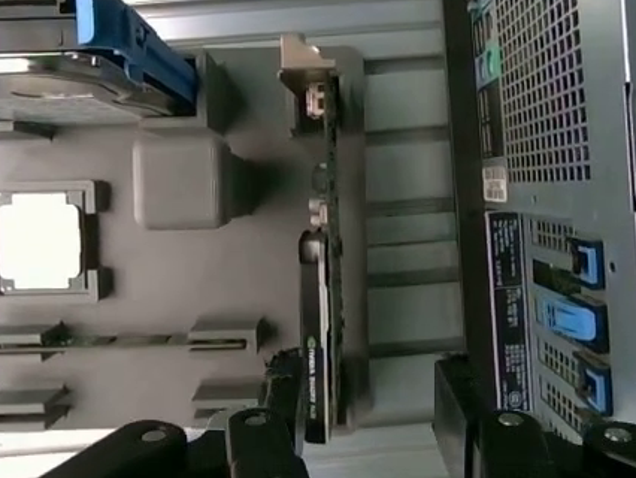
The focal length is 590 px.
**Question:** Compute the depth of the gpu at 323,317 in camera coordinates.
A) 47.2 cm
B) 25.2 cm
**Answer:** B

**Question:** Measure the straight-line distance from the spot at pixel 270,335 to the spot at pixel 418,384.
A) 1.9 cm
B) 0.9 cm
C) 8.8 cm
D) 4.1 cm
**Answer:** C

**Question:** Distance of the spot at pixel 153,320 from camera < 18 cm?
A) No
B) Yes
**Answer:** A

